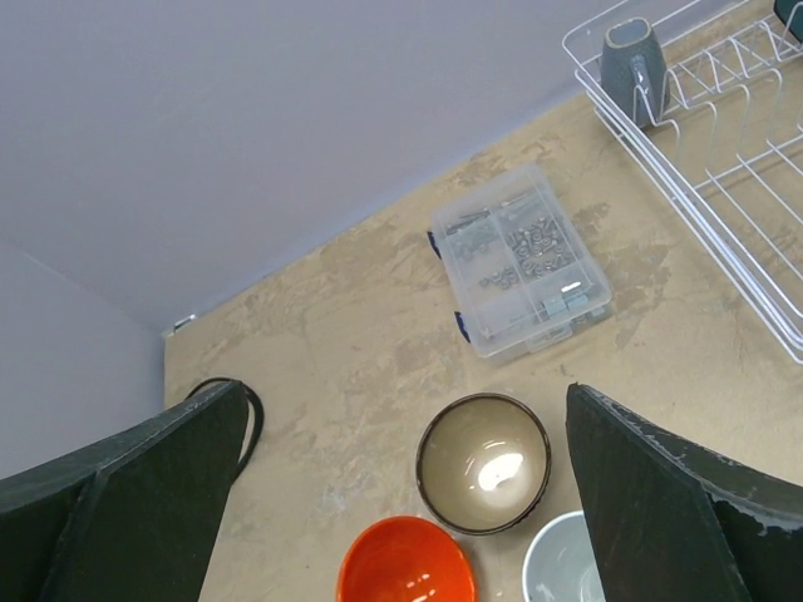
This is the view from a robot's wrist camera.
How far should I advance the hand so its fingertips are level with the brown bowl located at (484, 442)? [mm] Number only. 146
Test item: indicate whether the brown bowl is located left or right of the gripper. right
